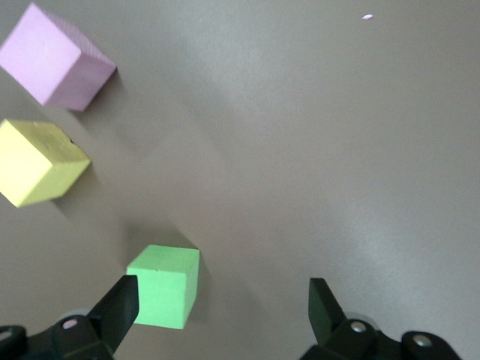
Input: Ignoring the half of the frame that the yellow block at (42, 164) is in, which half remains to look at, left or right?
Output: Right
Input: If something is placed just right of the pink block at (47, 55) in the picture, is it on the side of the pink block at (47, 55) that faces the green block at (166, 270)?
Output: Yes
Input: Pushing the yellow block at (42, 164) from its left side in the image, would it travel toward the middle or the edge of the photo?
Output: The middle
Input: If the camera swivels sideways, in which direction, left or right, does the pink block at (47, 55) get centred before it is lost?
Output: Left
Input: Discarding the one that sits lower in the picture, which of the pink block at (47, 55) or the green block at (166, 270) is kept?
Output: The pink block
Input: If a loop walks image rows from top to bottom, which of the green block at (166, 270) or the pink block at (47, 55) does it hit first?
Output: The pink block
